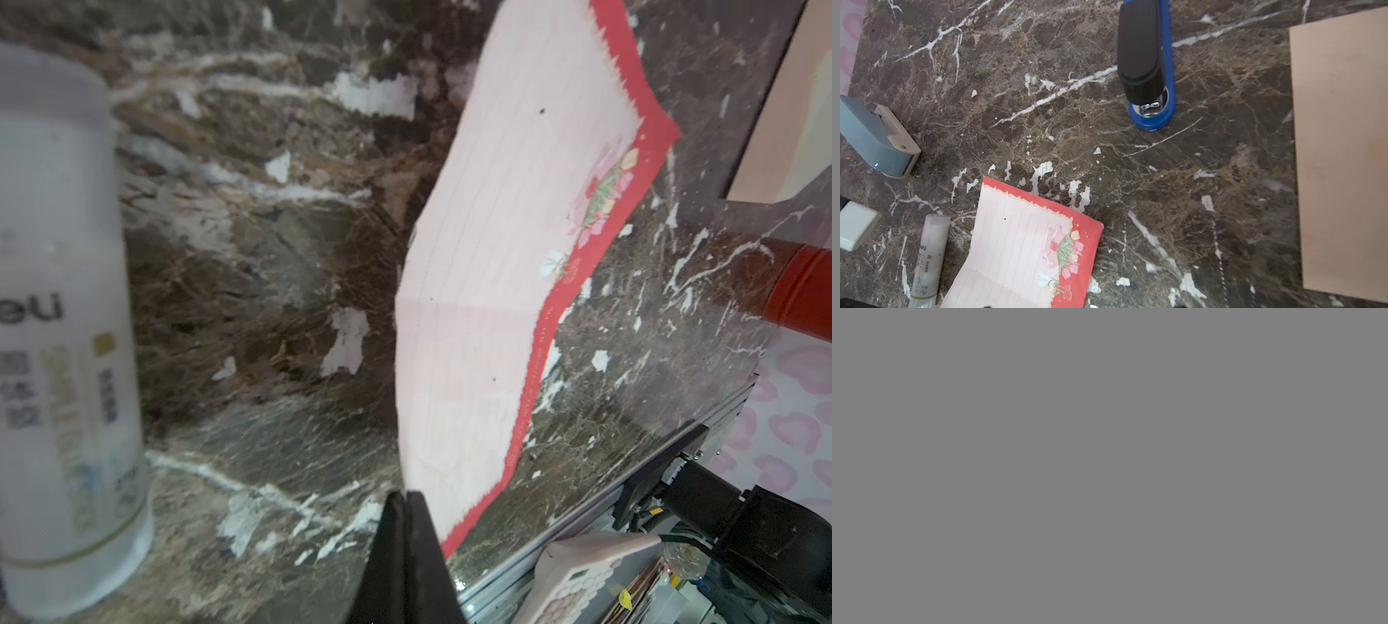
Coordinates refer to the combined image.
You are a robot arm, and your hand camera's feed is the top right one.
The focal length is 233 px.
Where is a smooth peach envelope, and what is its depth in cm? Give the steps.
Position in the image: (1356, 157)
Opposite edges: (1352, 14), (1352, 296)
Apparent size = 296 - 14 = 282 px
True size ≈ 16.2 cm
Depth = focal length × true size / apparent size = 233 × 16.2 / 282 = 13.4 cm
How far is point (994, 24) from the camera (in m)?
0.30
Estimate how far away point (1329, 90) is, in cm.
14.7
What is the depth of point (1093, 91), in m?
0.22
